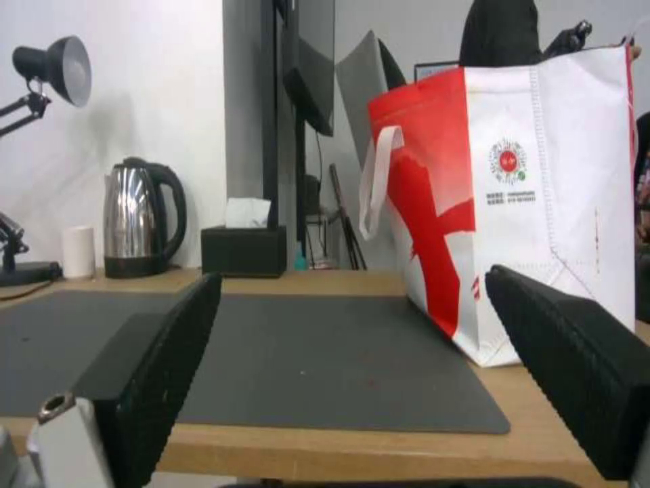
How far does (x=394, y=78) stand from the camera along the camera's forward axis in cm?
171.2

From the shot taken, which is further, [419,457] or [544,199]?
[544,199]

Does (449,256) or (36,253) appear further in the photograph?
(36,253)

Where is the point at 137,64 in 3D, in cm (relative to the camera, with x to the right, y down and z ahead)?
(-54.3, -39.3, 92.0)

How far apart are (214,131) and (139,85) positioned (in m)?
0.242

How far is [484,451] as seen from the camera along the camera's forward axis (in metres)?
0.261

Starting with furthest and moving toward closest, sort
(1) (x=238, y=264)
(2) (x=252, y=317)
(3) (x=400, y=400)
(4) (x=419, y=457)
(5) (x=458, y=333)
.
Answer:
(1) (x=238, y=264), (2) (x=252, y=317), (5) (x=458, y=333), (3) (x=400, y=400), (4) (x=419, y=457)

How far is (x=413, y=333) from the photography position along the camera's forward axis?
1.625ft

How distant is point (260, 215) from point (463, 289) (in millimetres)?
588

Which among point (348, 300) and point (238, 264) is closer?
point (348, 300)

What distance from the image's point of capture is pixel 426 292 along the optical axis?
1.509 ft

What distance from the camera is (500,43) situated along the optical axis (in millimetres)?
971

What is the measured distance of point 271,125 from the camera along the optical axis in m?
1.025

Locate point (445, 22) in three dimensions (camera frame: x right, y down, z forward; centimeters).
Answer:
(105.5, -155.0, 296.5)

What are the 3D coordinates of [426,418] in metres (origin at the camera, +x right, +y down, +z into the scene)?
(0.089, 0.115, 0.300)

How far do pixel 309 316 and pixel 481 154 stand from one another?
324 millimetres

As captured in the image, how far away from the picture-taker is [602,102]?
0.370 m

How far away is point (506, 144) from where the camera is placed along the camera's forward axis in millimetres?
395

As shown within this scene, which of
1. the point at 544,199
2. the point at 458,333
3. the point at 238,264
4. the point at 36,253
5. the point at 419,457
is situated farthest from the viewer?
the point at 36,253

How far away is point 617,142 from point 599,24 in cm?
327.3

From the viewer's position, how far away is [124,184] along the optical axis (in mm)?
821

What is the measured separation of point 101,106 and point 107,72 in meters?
0.075

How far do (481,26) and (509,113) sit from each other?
0.811 meters
